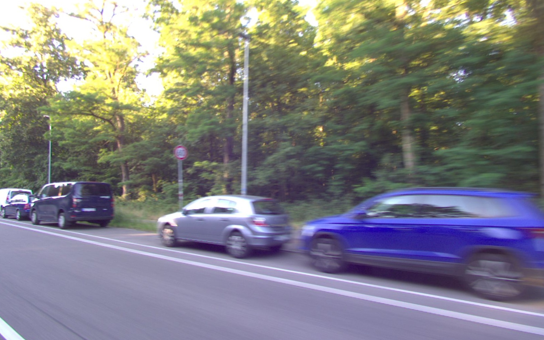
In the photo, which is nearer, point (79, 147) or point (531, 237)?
point (531, 237)

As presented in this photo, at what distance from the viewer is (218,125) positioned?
17398 millimetres

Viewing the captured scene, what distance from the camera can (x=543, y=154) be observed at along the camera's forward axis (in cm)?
1261

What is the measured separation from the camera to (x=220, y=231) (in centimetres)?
813

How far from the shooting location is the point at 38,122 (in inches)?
1286

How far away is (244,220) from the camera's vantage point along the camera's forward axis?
25.8ft

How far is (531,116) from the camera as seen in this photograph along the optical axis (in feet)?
39.9

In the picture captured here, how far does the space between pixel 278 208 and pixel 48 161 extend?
32.5 meters

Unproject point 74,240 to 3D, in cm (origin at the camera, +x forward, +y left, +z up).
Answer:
(1040, 627, -218)

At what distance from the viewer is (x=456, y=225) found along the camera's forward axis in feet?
17.6

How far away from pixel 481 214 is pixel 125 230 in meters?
13.1

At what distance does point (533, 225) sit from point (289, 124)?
12377 millimetres

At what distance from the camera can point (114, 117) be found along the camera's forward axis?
25342 mm

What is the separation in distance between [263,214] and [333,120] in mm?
11346

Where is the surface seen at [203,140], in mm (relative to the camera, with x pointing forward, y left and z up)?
(21569, 4382, 1825)

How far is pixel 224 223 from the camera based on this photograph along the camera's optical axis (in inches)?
319

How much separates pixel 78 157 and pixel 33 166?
5.01 m

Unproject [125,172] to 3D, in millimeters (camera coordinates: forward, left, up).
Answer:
(26580, 11680, -204)

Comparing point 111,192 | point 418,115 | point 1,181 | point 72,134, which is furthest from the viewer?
point 1,181

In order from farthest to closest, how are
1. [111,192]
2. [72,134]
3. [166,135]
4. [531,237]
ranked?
1. [72,134]
2. [166,135]
3. [111,192]
4. [531,237]

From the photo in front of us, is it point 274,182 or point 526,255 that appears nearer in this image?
point 526,255

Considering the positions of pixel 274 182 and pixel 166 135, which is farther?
pixel 166 135

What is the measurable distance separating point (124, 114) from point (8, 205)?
1053cm
